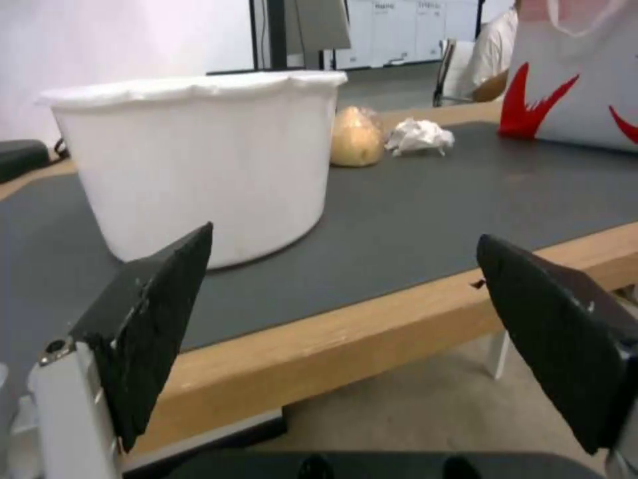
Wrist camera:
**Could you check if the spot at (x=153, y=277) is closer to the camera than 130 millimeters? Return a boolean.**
true

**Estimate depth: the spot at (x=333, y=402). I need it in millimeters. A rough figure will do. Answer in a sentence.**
The depth is 1166 millimeters.

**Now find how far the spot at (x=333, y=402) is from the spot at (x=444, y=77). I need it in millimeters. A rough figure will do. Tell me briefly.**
Around 1940 millimeters, point to point.

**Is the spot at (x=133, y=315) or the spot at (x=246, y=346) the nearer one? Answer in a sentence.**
Pretty sure it's the spot at (x=133, y=315).

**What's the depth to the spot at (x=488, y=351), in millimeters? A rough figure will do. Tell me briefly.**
Approximately 1326 millimeters.

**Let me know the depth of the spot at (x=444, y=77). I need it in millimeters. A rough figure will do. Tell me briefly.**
About 2305 millimeters from the camera.

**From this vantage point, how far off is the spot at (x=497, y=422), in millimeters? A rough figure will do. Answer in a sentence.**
I'd say 1065 millimeters.

